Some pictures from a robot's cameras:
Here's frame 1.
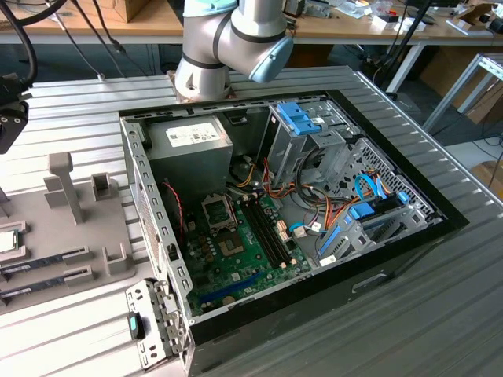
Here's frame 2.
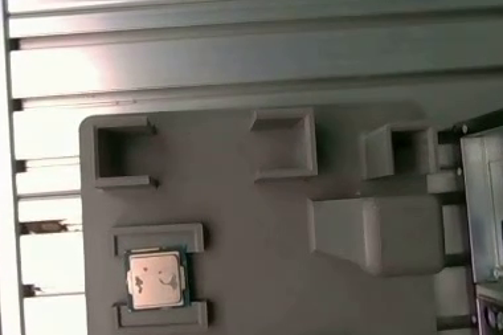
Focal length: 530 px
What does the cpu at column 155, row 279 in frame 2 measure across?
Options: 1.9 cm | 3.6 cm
3.6 cm
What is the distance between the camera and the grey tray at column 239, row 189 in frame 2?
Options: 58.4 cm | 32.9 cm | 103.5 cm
32.9 cm
